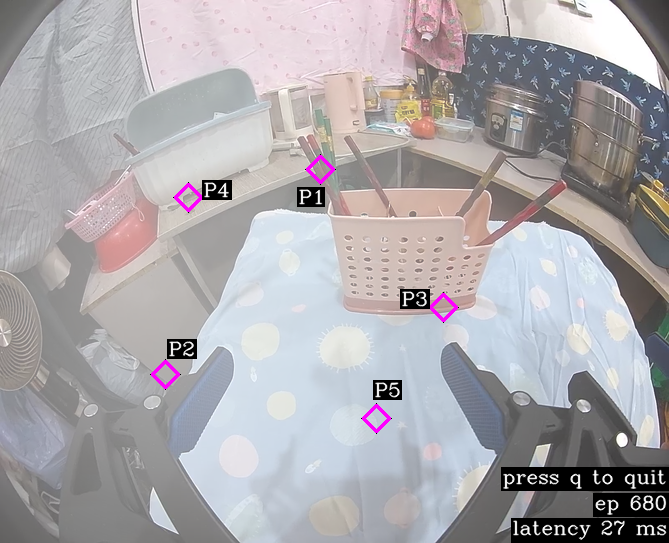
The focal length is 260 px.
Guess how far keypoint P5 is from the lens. ~23.4 cm.
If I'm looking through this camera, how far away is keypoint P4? ~59.1 cm.
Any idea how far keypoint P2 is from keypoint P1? ~89.3 cm.
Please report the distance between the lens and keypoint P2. ~72.3 cm.
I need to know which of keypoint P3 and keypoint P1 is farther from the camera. Keypoint P3.
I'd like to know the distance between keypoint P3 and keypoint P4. ~64.9 cm.
